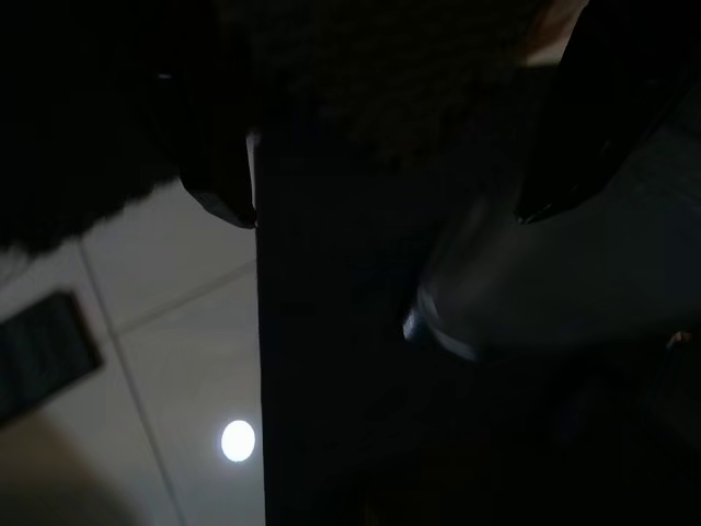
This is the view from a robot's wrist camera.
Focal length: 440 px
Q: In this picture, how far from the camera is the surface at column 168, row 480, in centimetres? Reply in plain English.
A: The estimated depth of the surface at column 168, row 480 from the camera is 55.2 cm.
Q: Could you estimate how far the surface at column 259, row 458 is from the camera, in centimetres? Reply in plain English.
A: The surface at column 259, row 458 lies at roughly 56.9 cm from the camera.
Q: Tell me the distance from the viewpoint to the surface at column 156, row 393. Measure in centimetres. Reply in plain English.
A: From the viewpoint of this photo, the surface at column 156, row 393 is 58.1 cm away.
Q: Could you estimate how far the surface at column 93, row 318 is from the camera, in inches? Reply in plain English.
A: The z-distance from the camera to the surface at column 93, row 318 is 23.4 in.
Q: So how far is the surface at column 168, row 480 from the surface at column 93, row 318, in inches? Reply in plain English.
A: The Euclidean distance from the surface at column 168, row 480 to the surface at column 93, row 318 measures 9.5 in.
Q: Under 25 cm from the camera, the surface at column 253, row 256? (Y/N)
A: N
